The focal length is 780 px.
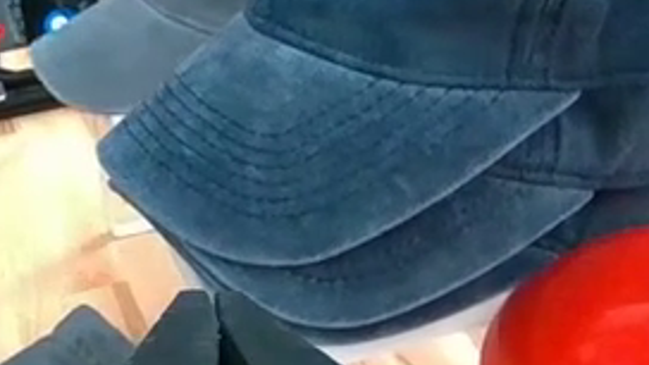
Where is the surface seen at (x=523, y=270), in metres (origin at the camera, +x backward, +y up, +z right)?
(-0.286, -0.030, 0.066)

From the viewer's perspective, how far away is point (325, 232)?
0.248 m

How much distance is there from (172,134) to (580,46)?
0.127 meters

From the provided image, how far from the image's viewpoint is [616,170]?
283mm

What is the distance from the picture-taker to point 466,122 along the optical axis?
25.9cm

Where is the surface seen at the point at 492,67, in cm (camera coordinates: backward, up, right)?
(-25.5, 3.5, 5.0)

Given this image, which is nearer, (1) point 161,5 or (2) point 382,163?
(2) point 382,163

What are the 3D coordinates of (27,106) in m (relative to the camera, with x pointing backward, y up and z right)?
(-0.763, 0.080, -0.306)

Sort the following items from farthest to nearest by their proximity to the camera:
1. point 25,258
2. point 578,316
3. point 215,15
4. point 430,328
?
point 25,258, point 215,15, point 430,328, point 578,316

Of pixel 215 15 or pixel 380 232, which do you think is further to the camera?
pixel 215 15

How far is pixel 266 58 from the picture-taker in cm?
26.9

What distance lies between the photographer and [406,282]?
0.263 meters

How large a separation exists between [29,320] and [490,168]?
0.353 metres

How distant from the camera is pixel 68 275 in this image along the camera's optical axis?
1.784 ft

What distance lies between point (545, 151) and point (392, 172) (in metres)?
0.055

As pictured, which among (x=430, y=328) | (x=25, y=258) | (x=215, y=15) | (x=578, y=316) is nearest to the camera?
(x=578, y=316)

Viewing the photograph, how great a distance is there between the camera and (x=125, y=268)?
55.2cm

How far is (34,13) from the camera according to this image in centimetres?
232.8

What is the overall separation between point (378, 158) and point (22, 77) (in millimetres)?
644

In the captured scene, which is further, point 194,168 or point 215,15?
point 215,15

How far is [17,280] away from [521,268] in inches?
15.11

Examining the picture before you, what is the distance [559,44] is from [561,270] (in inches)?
2.82

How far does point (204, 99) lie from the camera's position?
0.264m
